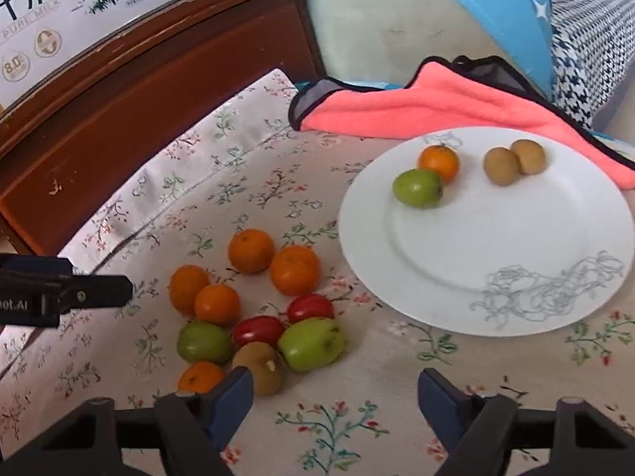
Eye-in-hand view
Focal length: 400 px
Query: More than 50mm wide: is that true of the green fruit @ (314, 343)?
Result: Nope
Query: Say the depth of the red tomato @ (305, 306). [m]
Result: 0.228m or so.
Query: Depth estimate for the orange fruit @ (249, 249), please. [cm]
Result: The orange fruit @ (249, 249) sits about 26.6cm away.
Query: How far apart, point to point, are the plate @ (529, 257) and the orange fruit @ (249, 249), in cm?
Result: 18.4cm
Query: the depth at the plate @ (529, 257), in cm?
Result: I'd estimate 22.4cm.
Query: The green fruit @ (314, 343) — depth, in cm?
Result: It's 20.3cm away.
